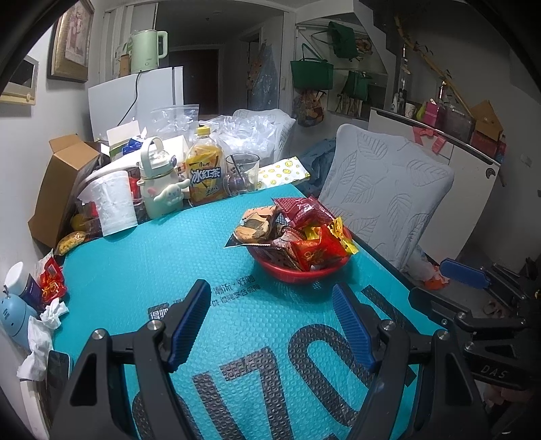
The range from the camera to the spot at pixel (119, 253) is 0.339 metres.
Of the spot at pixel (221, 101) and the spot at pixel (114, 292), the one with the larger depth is the spot at pixel (221, 101).
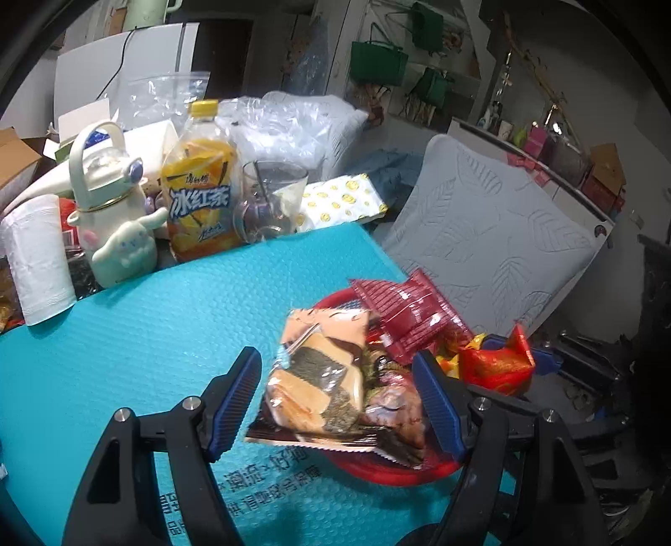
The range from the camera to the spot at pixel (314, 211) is 0.388 metres.
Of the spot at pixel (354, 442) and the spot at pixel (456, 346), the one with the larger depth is the spot at pixel (456, 346).
